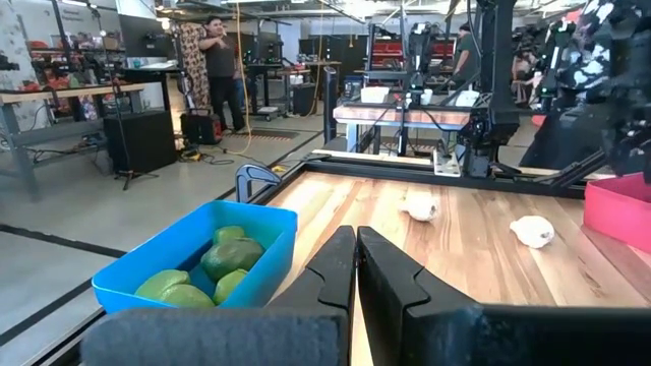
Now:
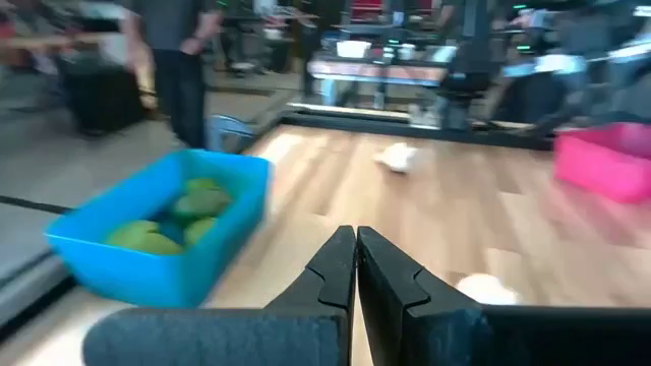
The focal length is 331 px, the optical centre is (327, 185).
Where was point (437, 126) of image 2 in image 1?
[461, 174]
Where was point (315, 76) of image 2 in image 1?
[338, 121]
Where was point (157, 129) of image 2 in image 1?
[188, 171]
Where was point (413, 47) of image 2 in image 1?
[432, 92]
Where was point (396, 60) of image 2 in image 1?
[416, 105]
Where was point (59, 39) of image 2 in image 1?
[101, 88]
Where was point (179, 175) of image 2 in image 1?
[210, 224]
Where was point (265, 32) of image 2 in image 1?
[290, 77]
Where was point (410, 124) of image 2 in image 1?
[433, 172]
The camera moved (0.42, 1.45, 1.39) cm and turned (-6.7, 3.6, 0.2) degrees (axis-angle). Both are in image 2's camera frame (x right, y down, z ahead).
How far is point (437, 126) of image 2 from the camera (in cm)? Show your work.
Same point in image 1: (461, 174)
Lens distortion: small
Without the rotation = (461, 174) rotated by (6.7, -3.6, -0.2) degrees = (439, 135)
Parallax in y = 135 − 126 = 9 px, too small to triangulate
Depth by eye ≈ 66.7 cm
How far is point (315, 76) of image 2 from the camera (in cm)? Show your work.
Same point in image 1: (338, 121)
Lens distortion: small
Without the rotation = (338, 121) rotated by (6.7, -3.6, -0.2) degrees = (317, 80)
Parallax in y = 80 − 76 = 4 px, too small to triangulate
Depth by eye ≈ 171.0 cm
